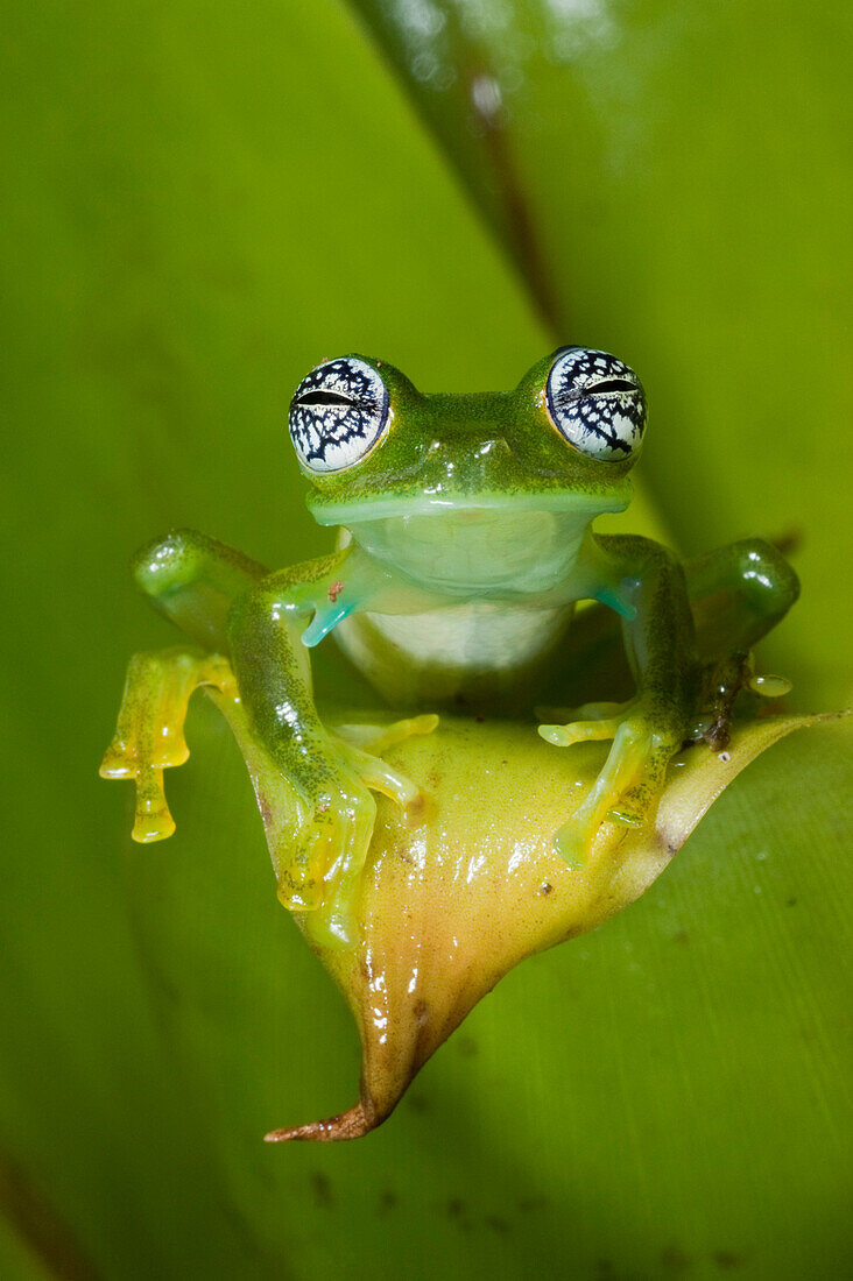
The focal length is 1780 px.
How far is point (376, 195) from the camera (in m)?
0.07
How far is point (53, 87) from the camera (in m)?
0.06
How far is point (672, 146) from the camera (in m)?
0.07
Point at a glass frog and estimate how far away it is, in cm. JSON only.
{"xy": [445, 607], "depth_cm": 6.1}
